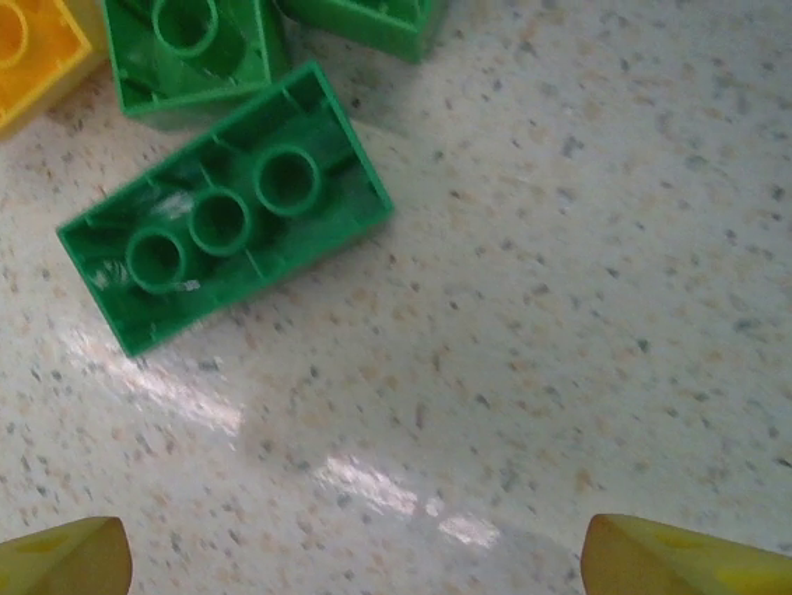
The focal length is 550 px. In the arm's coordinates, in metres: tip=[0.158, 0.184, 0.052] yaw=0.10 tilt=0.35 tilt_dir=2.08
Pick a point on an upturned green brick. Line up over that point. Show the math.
Upturned green brick: at (225, 207)
Spot straight below the gripper: (379, 457)
Error right in the image ≈ -0.029 m
Error up in the image ≈ 0.059 m
Image right, in the arm's axes = (cos(yaw), sin(yaw)) = (cos(0.10), sin(0.10)) = (0.995, 0.100)
Image up, in the arm's axes = (-sin(yaw), cos(yaw)) = (-0.100, 0.995)
Move = error right × image right + error up × image up = -0.029 × (0.995, 0.100) + 0.059 × (-0.100, 0.995) = (-0.035, 0.056) m
New position = tip + move = (0.158, 0.184) + (-0.035, 0.056) = (0.123, 0.240) m
Length of the move = √((-0.035)² + 0.056²) = 0.066 m
Already lined up (within 0.02 m)? 0.066 ≥ 0.02, so no
